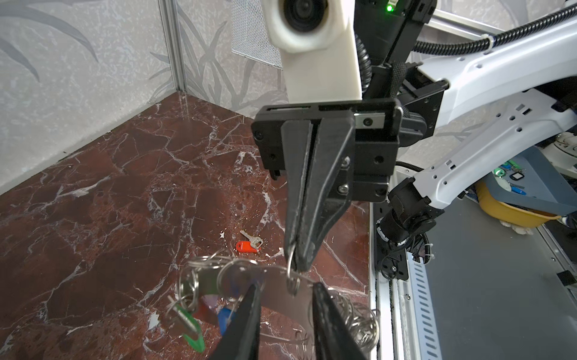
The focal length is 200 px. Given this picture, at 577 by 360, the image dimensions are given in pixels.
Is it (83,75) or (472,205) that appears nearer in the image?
(83,75)

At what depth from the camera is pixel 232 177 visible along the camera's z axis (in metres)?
0.513

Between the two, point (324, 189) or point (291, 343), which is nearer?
point (324, 189)

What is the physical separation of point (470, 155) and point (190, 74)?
831 mm

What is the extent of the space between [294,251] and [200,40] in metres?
0.773

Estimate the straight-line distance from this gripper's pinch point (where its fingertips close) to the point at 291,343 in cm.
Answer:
29.1

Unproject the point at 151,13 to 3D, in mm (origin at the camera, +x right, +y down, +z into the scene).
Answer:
(-392, -447, 584)

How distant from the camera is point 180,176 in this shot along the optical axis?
0.483m

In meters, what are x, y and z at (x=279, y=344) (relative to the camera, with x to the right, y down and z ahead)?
(-0.013, 0.242, 0.316)

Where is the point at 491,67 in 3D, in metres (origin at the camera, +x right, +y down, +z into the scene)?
(0.209, -0.108, 0.208)

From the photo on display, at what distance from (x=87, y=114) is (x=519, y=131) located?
0.862 metres

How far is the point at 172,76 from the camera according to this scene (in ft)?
2.376

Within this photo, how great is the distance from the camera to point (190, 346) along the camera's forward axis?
0.962 ft

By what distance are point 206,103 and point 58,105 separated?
0.352m

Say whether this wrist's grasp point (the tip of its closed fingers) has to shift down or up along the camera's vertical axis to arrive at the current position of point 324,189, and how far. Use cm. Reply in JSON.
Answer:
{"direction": "up", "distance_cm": 4.6}

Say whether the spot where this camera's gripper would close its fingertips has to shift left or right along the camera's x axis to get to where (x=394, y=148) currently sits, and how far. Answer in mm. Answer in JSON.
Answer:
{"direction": "right", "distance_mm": 76}

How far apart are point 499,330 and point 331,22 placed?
24.16 inches

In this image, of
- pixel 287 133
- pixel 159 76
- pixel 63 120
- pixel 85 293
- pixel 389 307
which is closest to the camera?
pixel 287 133

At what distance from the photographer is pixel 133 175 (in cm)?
45.6

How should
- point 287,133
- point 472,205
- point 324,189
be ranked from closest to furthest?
point 324,189 < point 287,133 < point 472,205

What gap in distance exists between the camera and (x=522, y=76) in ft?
0.706

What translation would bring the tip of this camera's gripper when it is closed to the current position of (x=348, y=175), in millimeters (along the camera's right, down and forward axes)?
(42, -53, 43)

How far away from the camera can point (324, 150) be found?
11.6 centimetres

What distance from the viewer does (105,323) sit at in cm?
29.1

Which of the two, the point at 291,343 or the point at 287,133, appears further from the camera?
the point at 291,343

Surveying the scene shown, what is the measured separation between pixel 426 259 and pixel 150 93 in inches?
35.84

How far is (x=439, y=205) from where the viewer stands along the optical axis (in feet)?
1.189
